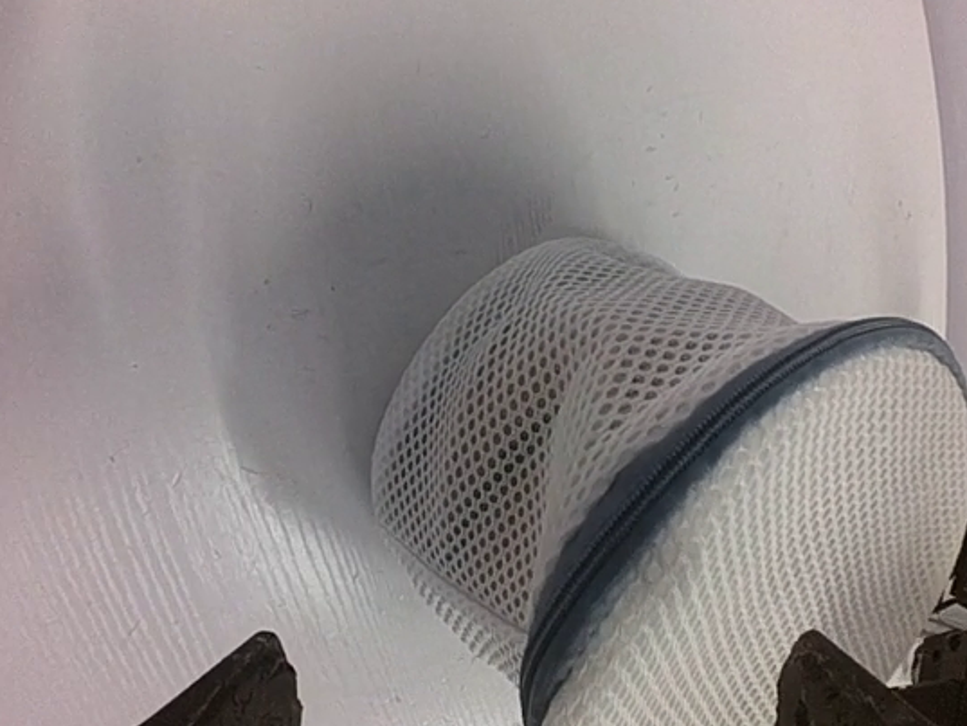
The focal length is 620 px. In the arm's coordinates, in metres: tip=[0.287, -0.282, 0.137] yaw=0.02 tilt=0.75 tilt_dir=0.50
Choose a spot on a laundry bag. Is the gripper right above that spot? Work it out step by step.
Laundry bag: at (641, 476)
Where the gripper would land: (532, 672)
Error right in the image: about 0.024 m
Error up in the image: about 0.031 m
Image right, in the arm's axes = (cos(yaw), sin(yaw)) = (cos(0.02), sin(0.02)) = (1.000, 0.020)
Image up, in the arm's axes = (-sin(yaw), cos(yaw)) = (-0.020, 1.000)
Move = error right * image right + error up * image up = 0.024 * (1.000, 0.020) + 0.031 * (-0.020, 1.000) = (0.023, 0.031) m
New position = tip + move = (0.287, -0.282) + (0.023, 0.031) = (0.310, -0.251) m
Distance to move = sqrt(0.023^2 + 0.031^2) = 0.039 m
Lined up (within 0.02 m)? 0.039 >= 0.02, so no
